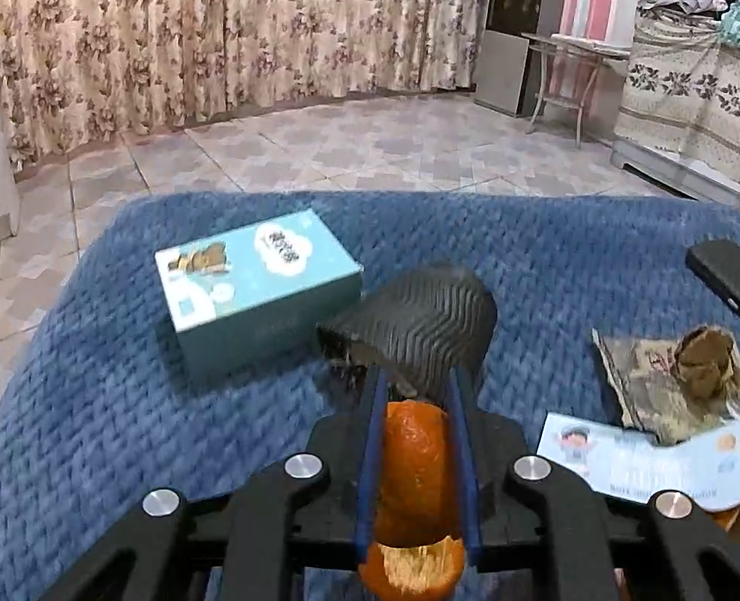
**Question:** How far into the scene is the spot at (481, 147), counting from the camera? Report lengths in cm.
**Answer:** It's 204.8 cm away.

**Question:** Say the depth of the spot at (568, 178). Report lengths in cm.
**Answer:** Close to 182.9 cm.

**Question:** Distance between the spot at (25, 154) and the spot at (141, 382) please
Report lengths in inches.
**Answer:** I'd say 82.3 in.

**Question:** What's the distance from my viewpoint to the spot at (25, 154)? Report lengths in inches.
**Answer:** 62.6 in from the camera.

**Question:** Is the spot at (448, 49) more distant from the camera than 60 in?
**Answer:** Yep

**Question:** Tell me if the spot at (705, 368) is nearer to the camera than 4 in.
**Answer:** Nope

